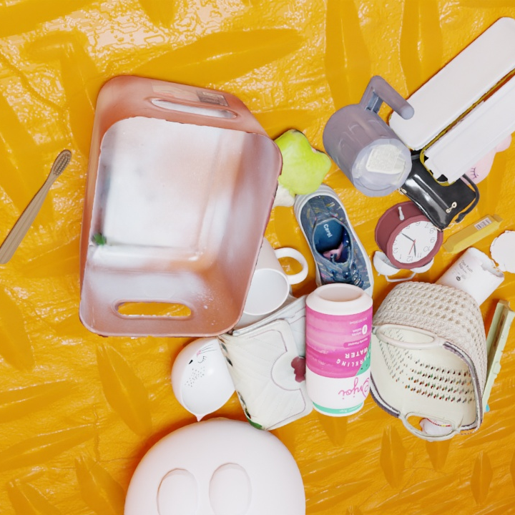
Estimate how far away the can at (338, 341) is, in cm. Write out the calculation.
Opposite edges: (338, 283), (338, 416)
Actual span ≈ 18.1 cm
Span in pixels = 416 - 283 = 133 px
Focal length ≈ 660 px
Depth = focal length × actual span / span in pixels = 660 × 18.1 / 133 = 89.8 cm
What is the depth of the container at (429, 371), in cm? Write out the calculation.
Opposite edges: (429, 282), (429, 440)
Actual span ≈ 23.8 cm
Span in pixels = 440 - 282 = 158 px
Depth = focal length × actual span / span in pixels = 660 × 23.8 / 158 = 99.4 cm
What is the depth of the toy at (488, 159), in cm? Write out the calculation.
Opposite edges: (465, 176), (511, 135)
Actual span ≈ 8.6 cm
Span in pixels = √((511 - 465)² + (176 - 135)²) = 62 px
Depth = focal length × actual span / span in pixels = 660 × 8.6 / 62 = 91.5 cm
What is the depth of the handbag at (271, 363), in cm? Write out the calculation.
Opposite edges: (289, 297), (289, 423)
Actual span ≈ 18.1 cm
Span in pixels = 423 - 297 = 126 px
Depth = focal length × actual span / span in pixels = 660 × 18.1 / 126 = 94.8 cm
